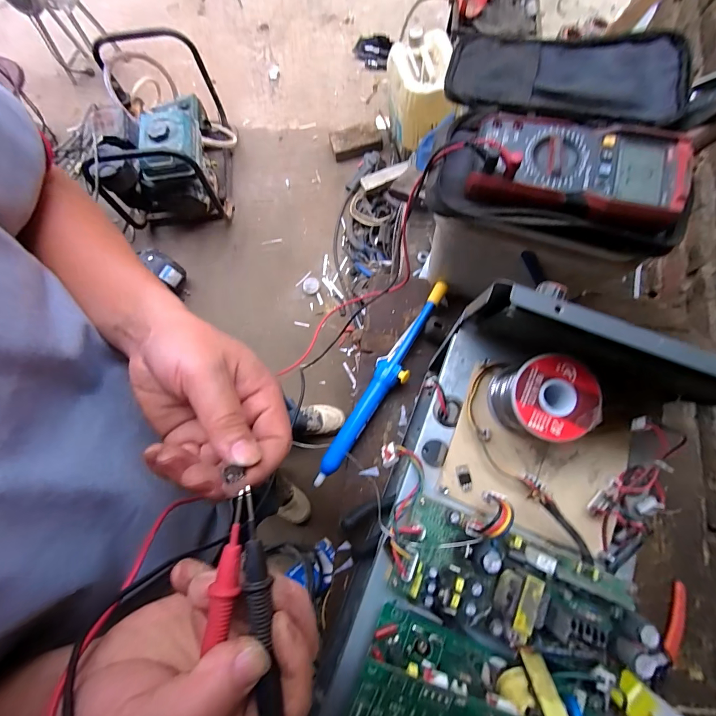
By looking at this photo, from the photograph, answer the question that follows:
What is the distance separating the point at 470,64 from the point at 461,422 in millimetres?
360

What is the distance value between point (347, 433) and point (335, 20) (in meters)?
2.303

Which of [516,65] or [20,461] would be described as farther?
[516,65]

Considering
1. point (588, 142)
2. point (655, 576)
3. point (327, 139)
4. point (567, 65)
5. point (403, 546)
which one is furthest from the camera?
point (327, 139)

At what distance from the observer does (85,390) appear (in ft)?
0.809

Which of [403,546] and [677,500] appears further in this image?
[677,500]

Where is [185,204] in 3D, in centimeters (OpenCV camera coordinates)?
(-60.8, -54.0, 130.7)

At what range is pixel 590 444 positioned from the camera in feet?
1.036

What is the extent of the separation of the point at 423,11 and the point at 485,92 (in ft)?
6.918

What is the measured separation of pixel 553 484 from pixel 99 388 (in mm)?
357

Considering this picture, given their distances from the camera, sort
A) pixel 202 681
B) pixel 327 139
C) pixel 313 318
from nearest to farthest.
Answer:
pixel 202 681, pixel 313 318, pixel 327 139

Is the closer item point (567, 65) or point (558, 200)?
point (558, 200)

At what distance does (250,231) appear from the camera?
55.76 inches

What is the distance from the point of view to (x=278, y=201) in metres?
1.456

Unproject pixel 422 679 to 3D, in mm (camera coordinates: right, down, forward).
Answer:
(35, 176, 203)

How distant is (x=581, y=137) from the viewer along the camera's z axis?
0.313 meters

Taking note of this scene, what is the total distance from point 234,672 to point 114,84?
5.288 ft

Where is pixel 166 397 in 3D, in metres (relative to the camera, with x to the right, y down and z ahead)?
(-0.119, 0.025, 0.230)

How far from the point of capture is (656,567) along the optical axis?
438mm

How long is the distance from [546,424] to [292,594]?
196 mm

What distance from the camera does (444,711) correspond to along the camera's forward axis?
7.94 inches

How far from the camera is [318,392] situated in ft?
4.163

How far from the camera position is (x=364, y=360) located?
0.527m
